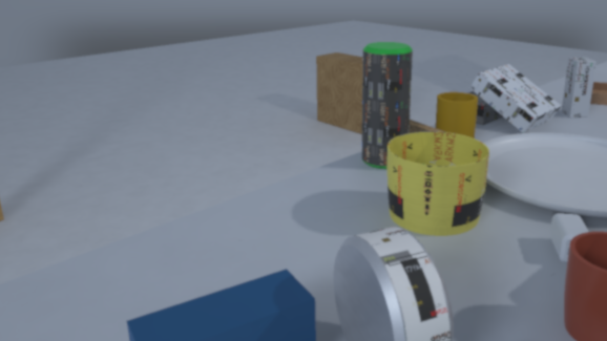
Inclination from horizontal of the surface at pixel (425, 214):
85 degrees
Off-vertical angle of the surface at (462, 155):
2 degrees
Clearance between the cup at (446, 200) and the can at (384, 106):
6.5 cm
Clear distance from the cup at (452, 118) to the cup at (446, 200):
14.3 cm
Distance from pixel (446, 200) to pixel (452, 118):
23.0 cm
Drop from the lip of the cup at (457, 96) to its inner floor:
5.1 cm
